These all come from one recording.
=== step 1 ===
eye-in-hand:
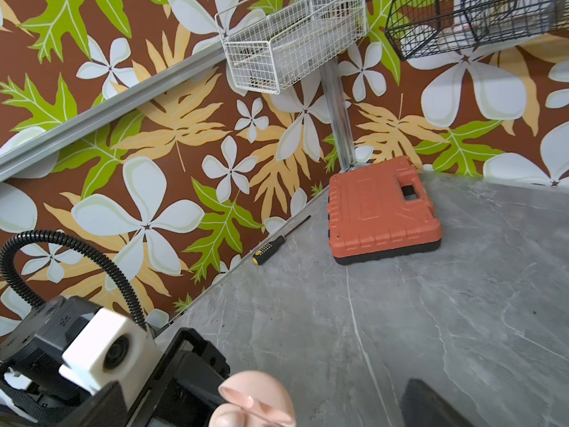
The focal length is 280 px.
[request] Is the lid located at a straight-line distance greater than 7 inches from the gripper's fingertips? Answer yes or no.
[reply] no
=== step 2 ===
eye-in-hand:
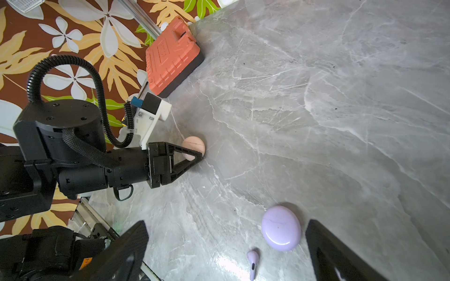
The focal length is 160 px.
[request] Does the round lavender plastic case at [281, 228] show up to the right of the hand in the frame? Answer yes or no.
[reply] yes
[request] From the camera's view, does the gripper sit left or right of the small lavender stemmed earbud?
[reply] left
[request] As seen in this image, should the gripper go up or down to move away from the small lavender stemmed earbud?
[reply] up
